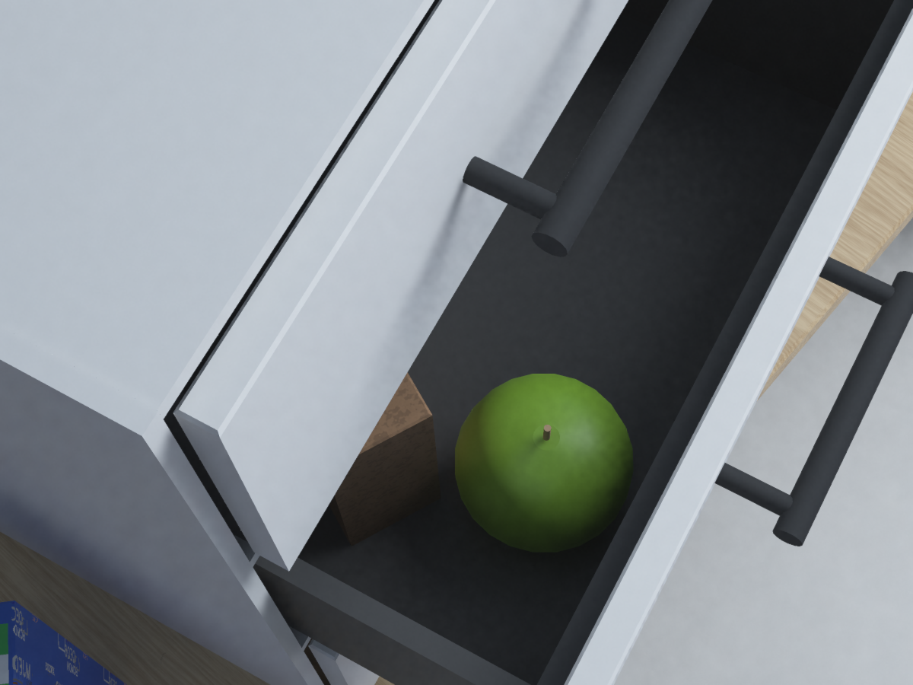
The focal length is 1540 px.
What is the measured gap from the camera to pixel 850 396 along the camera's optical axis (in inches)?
21.12

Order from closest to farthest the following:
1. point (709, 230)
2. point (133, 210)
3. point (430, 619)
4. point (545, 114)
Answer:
point (133, 210)
point (545, 114)
point (430, 619)
point (709, 230)

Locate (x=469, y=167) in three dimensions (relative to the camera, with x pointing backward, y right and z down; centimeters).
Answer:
(-42.1, 0.4, -4.8)

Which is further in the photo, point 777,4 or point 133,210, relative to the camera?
point 777,4

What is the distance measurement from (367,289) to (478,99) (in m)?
0.058

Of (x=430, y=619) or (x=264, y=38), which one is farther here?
(x=430, y=619)

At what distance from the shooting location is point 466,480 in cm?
55.2

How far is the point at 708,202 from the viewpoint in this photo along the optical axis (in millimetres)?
640

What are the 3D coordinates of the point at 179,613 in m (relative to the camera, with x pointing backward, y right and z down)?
(-0.637, -0.115, 0.112)

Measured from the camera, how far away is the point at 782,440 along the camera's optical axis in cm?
162.0

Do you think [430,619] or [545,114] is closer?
[545,114]

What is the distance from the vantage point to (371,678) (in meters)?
0.688

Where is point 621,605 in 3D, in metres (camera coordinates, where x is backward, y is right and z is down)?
(-0.453, 0.048, 0.077)

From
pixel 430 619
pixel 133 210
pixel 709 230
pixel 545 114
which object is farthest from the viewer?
pixel 709 230

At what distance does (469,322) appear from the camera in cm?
62.2

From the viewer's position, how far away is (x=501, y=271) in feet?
2.066

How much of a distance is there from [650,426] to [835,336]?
110.9 cm

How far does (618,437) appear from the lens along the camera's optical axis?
55.1cm

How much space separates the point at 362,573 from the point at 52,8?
284 mm

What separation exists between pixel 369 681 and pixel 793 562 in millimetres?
967

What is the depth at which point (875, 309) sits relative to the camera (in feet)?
5.487

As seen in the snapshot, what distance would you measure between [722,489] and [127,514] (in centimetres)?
121.9

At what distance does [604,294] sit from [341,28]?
0.285 m
